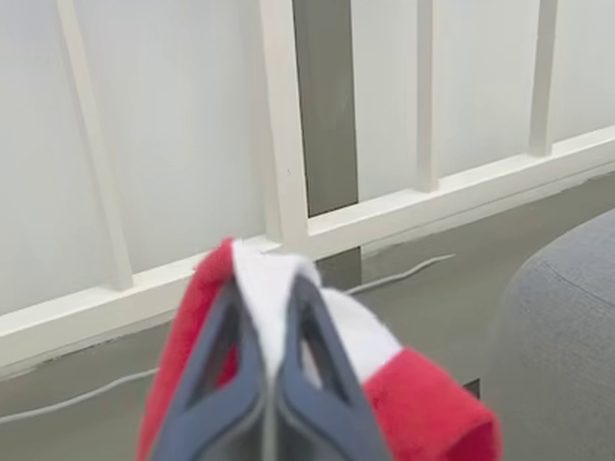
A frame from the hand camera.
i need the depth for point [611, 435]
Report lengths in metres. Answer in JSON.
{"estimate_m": 0.563}

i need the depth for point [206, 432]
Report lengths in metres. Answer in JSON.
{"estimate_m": 0.077}

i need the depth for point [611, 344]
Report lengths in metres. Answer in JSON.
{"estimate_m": 0.565}

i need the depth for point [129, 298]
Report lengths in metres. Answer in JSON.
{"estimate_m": 0.744}

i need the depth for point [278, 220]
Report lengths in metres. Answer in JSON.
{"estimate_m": 0.812}

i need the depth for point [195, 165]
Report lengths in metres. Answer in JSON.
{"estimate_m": 1.019}

